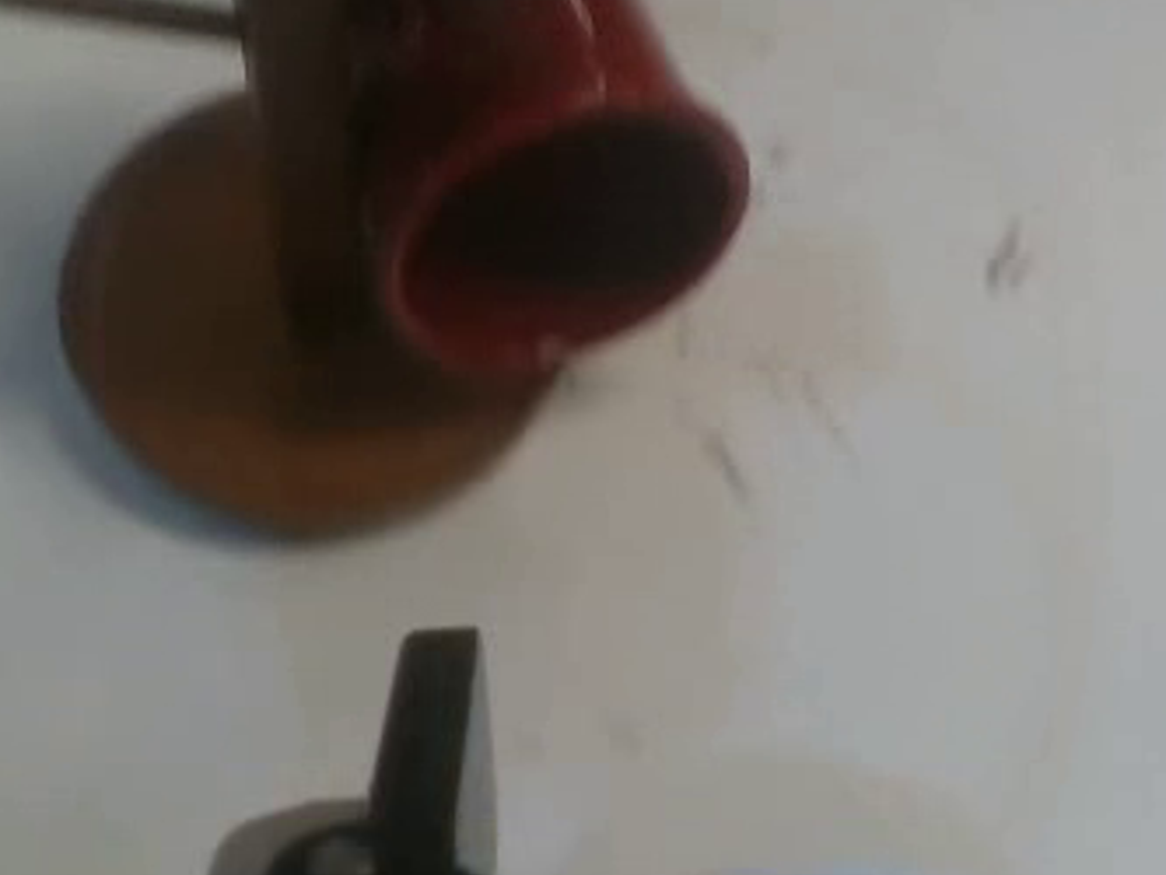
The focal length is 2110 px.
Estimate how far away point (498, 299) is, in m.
0.566
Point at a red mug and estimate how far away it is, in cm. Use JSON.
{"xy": [558, 190], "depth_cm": 58.3}
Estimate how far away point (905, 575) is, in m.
0.568
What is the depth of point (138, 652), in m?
0.550
